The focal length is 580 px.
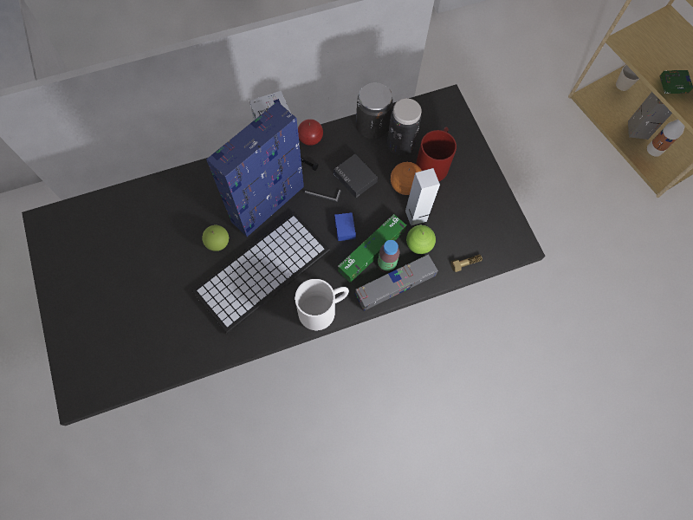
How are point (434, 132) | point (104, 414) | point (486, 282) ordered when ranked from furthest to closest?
point (486, 282), point (104, 414), point (434, 132)

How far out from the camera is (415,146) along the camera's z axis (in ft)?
4.797

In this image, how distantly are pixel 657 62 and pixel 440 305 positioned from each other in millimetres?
1092

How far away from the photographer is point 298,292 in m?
1.209

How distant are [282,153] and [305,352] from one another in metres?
0.863

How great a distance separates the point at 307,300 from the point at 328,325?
7.6 centimetres

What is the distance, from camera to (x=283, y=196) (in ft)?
4.465

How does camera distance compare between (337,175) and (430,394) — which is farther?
(430,394)

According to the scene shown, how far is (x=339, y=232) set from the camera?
134.6 centimetres

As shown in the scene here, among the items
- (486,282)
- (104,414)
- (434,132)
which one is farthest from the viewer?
(486,282)

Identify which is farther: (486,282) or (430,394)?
(486,282)

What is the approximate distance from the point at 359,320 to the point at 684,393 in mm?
1244

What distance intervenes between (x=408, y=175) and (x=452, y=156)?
0.110 m

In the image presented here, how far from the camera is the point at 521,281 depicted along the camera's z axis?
1.995m

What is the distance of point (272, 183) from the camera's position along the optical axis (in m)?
1.267

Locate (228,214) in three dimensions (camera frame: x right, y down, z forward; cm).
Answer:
(-27.4, -10.5, 133.7)

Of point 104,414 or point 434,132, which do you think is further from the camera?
point 104,414

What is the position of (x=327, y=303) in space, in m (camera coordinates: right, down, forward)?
(-0.042, 0.099, 1.305)

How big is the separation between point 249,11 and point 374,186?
138.0cm

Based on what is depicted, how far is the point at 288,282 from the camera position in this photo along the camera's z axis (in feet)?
4.307

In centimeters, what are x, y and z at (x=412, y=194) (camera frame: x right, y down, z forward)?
(14.8, -14.6, 128.9)

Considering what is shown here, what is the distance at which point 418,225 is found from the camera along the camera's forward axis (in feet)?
4.355

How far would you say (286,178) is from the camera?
130.5 cm
